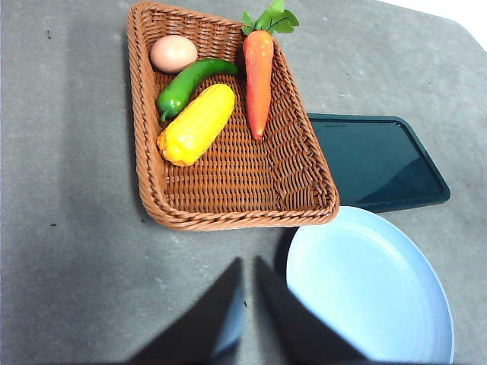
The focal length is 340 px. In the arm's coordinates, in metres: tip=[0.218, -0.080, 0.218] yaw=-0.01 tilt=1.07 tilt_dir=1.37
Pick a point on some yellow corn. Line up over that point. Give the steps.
Yellow corn: pixel (193, 131)
Going straight down, the gripper lands: below the image
Offset right in the image ≈ -0.014 m
Offset up in the image ≈ 0.195 m
Image right, in the arm's axes = (cos(yaw), sin(yaw)) = (cos(-0.01), sin(-0.01)) = (1.000, -0.010)
Image up, in the arm's axes = (-sin(yaw), cos(yaw)) = (0.010, 1.000)
Move = offset right × image right + offset up × image up = -0.014 × (1.000, -0.010) + 0.195 × (0.010, 1.000) = (-0.012, 0.195) m
Goal = tip + move = (0.218, -0.080) + (-0.012, 0.195) = (0.206, 0.115) m
Length of the move = √((-0.012)² + 0.195²) = 0.195 m
Lined up before moving (within 0.02 m)? 0.195 ≥ 0.02, so no
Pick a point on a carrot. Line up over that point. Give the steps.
Carrot: pixel (278, 19)
Going straight down, the gripper lands: below the image
Offset right in the image ≈ 0.067 m
Offset up in the image ≈ 0.387 m
Image right, in the arm's axes = (cos(yaw), sin(yaw)) = (cos(-0.01), sin(-0.01)) = (1.000, -0.010)
Image up, in the arm's axes = (-sin(yaw), cos(yaw)) = (0.010, 1.000)
Move = offset right × image right + offset up × image up = 0.067 × (1.000, -0.010) + 0.387 × (0.010, 1.000) = (0.071, 0.386) m
Goal = tip + move = (0.218, -0.080) + (0.071, 0.386) = (0.289, 0.306) m
Length of the move = √(0.071² + 0.386²) = 0.392 m
Lined up before moving (within 0.02 m)? 0.392 ≥ 0.02, so no
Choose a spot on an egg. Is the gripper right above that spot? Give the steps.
Egg: pixel (173, 52)
Going straight down, the gripper lands: below the image
Offset right in the image ≈ -0.050 m
Offset up in the image ≈ 0.321 m
Image right, in the arm's axes = (cos(yaw), sin(yaw)) = (cos(-0.01), sin(-0.01)) = (1.000, -0.010)
Image up, in the arm's axes = (-sin(yaw), cos(yaw)) = (0.010, 1.000)
Move = offset right × image right + offset up × image up = -0.050 × (1.000, -0.010) + 0.321 × (0.010, 1.000) = (-0.047, 0.322) m
Goal = tip + move = (0.218, -0.080) + (-0.047, 0.322) = (0.171, 0.242) m
Length of the move = √((-0.047)² + 0.322²) = 0.325 m
Lined up (within 0.02 m)? 0.325 ≥ 0.02, so no
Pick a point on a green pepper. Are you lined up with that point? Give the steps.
Green pepper: pixel (173, 99)
Going straight down, the gripper lands: below the image
Offset right in the image ≈ -0.038 m
Offset up in the image ≈ 0.250 m
Image right, in the arm's axes = (cos(yaw), sin(yaw)) = (cos(-0.01), sin(-0.01)) = (1.000, -0.010)
Image up, in the arm's axes = (-sin(yaw), cos(yaw)) = (0.010, 1.000)
Move = offset right × image right + offset up × image up = -0.038 × (1.000, -0.010) + 0.250 × (0.010, 1.000) = (-0.035, 0.250) m
Goal = tip + move = (0.218, -0.080) + (-0.035, 0.250) = (0.183, 0.170) m
Length of the move = √((-0.035)² + 0.250²) = 0.252 m
Lined up (within 0.02 m)? 0.252 ≥ 0.02, so no
